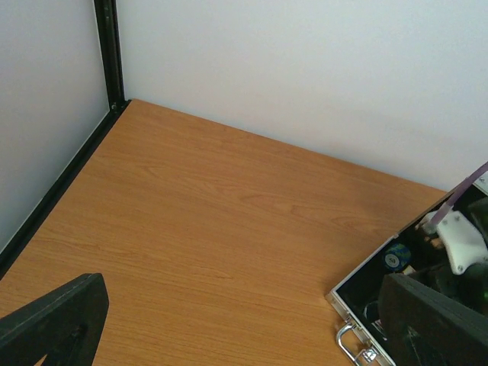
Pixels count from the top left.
Q: Does the blue poker chip measure less than 0.1 metres from side to side? Yes or no?
A: yes
Q: Please compute the straight-line distance between the blue poker chip @ (397, 257) and the case @ (353, 297). Answer in a sentence.
A: I'd say 0.135 metres.
Q: the depth at the blue poker chip? Tell me briefly.
A: Depth: 0.566 metres.
Q: What distance is the case from the camera at? Tell me briefly.
A: Close to 0.506 metres.
